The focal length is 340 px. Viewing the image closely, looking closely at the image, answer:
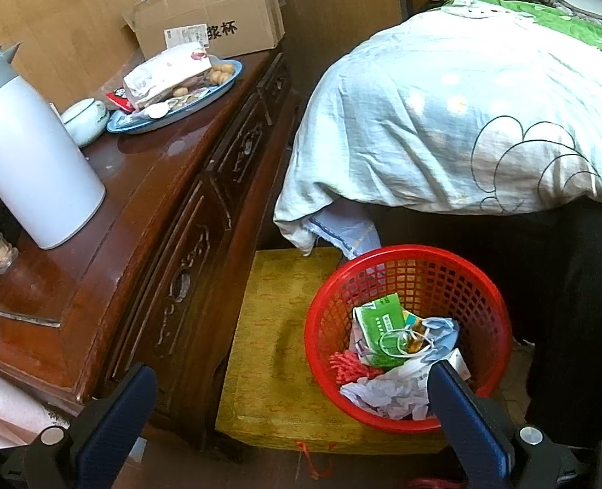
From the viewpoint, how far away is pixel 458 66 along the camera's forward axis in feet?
0.915

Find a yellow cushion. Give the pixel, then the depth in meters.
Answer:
(275,335), 0.531 meters

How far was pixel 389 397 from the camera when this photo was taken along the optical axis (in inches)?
11.82

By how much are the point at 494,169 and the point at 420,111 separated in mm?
84

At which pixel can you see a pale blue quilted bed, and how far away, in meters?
(483, 116), 0.244 meters

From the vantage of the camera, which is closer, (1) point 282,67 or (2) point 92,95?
(2) point 92,95

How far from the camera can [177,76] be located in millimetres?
585

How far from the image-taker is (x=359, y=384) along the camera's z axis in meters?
0.297

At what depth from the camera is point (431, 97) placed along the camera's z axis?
268 mm

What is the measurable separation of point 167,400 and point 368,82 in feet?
1.421

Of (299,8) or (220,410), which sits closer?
(220,410)

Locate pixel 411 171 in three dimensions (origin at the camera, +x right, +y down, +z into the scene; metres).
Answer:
(0.108, -0.073, 0.315)

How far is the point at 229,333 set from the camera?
21.20 inches

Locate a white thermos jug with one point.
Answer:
(28, 161)

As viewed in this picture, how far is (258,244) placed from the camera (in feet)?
2.246

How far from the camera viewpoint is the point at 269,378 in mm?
480

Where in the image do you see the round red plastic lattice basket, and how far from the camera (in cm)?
(407, 335), 35.2 cm

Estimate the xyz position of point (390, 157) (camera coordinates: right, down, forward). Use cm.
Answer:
(8.8, -8.6, 31.6)

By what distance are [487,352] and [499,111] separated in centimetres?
24.0

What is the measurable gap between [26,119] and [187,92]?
37.1 centimetres

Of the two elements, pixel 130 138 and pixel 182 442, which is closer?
pixel 182 442
